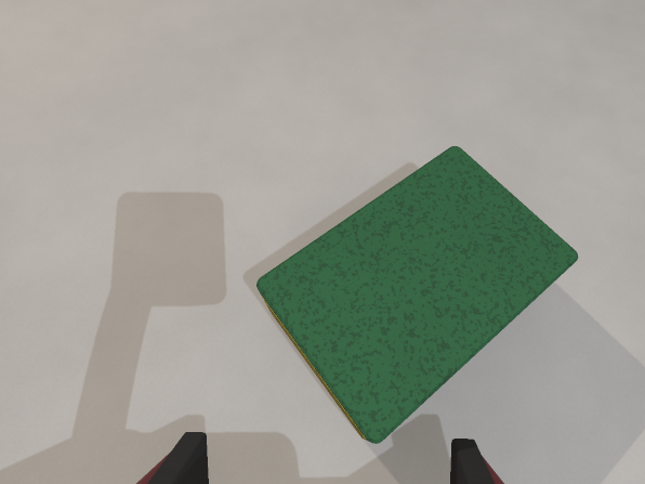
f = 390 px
Tell me if the tool tip is pointed at pixel x=293, y=287 with no more than 3 centimeters of miss. Answer yes or no.
No.
Tell me the sideways offset of the sponge near x=412, y=288 relative to the end effector.
Maybe 2.6 centimeters to the right.
Is the gripper going to be short of pixel x=102, y=230 even after moving 2 centimeters in the direction it points? Answer yes or no.
Yes.
fingers to pixel x=255, y=152 how far
approx 13.2 centimeters
Before grasping pixel x=102, y=230, does the gripper need to go left? Answer yes or no.
Yes.
For alignment with the sponge near x=412, y=288, how much vertical motion in the tool frame does the gripper need?
5.4 centimeters up.
